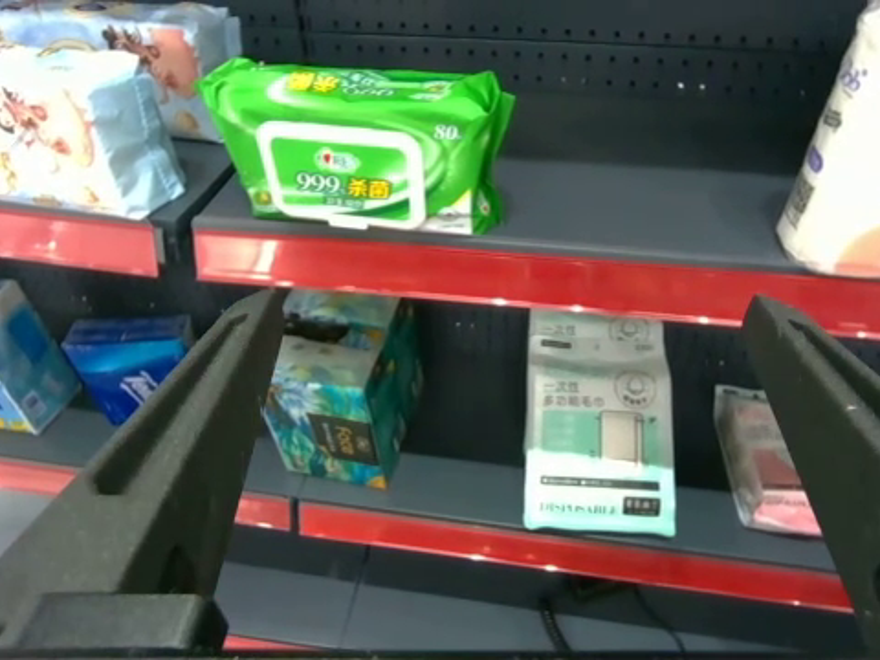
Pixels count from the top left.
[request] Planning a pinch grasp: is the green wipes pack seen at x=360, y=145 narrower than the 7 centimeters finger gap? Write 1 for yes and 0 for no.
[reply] 0
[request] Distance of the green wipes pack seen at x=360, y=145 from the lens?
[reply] 39.1 centimeters
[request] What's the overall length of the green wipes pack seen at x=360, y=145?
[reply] 18.1 centimeters
